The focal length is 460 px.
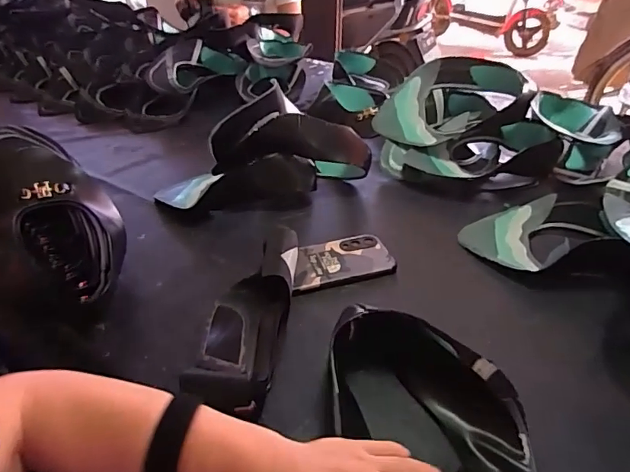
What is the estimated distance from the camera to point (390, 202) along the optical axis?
0.74 m

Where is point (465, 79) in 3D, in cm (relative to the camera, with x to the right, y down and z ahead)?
(26.2, -27.4, 82.1)

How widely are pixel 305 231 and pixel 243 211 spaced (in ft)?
0.34

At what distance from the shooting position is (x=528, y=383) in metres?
0.47

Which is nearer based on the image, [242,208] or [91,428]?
[91,428]

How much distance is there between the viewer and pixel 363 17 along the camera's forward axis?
262.7cm

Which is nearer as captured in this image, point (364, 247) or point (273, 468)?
point (273, 468)

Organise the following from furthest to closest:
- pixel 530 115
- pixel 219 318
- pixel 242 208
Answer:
1. pixel 530 115
2. pixel 242 208
3. pixel 219 318

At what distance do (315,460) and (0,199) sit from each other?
0.48 m

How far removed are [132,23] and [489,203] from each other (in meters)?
1.11

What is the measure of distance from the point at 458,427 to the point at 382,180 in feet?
1.49

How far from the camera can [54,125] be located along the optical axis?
102.9 centimetres

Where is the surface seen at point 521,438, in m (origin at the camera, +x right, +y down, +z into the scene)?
(0.175, 0.172, 0.400)

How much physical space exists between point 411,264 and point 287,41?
0.94 metres

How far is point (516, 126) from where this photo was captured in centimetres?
80.3

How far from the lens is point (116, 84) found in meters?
1.09

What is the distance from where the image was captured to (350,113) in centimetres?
91.6

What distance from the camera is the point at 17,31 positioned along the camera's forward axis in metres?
1.39

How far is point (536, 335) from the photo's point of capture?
20.52 inches

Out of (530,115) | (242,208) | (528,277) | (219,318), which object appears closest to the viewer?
(219,318)

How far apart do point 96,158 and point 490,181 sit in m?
0.72

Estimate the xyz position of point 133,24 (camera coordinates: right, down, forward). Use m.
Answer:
(-0.519, -0.604, 1.284)

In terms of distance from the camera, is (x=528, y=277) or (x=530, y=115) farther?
(x=530, y=115)
